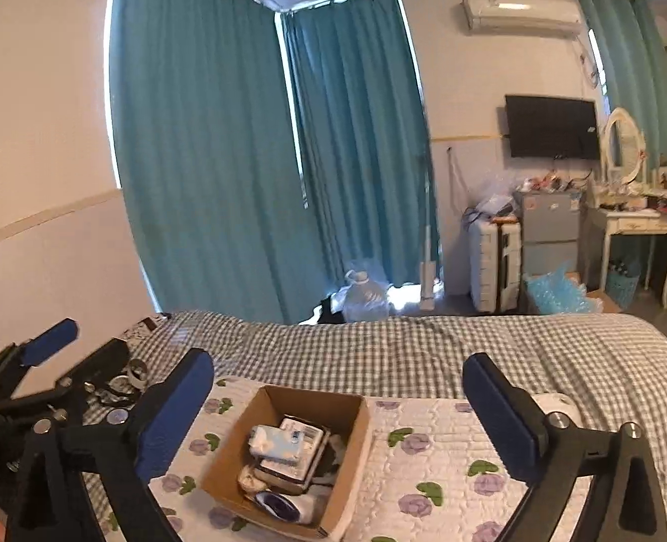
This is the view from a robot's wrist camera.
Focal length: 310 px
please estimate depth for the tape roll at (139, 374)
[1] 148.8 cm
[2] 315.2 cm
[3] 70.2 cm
3
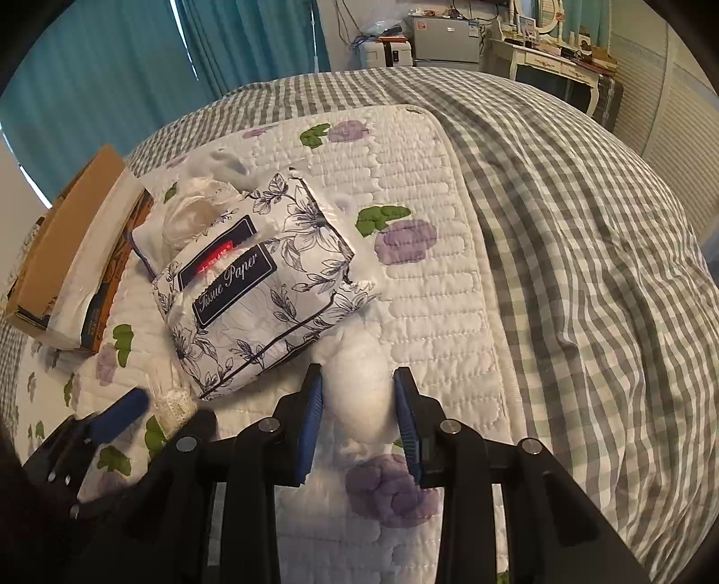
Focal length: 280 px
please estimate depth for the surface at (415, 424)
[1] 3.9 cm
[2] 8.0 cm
2
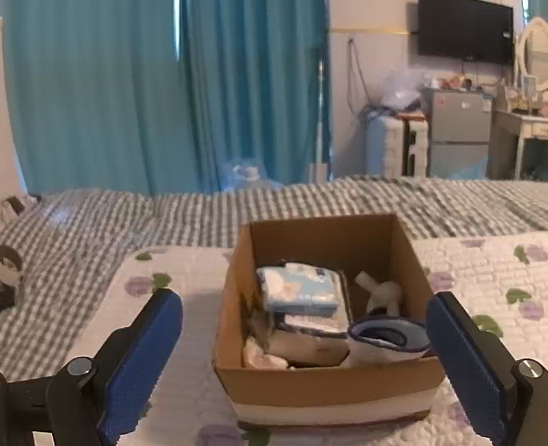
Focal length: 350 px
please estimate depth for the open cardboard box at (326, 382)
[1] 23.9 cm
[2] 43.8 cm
1
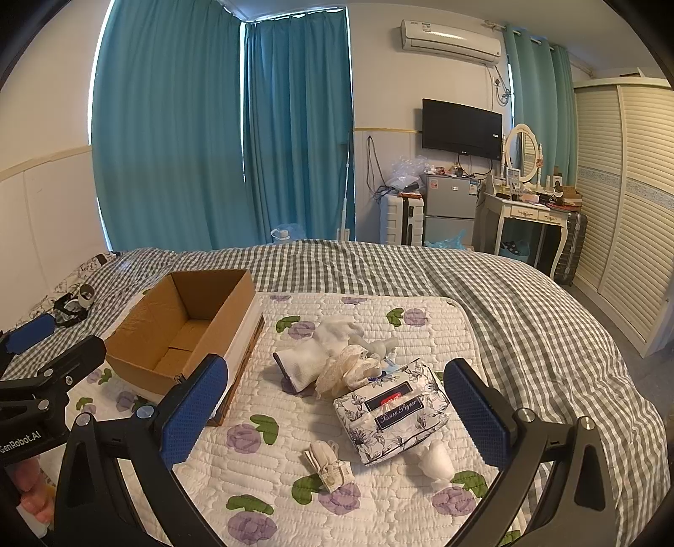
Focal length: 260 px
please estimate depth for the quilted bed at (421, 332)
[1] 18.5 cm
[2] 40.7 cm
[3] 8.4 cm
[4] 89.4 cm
2
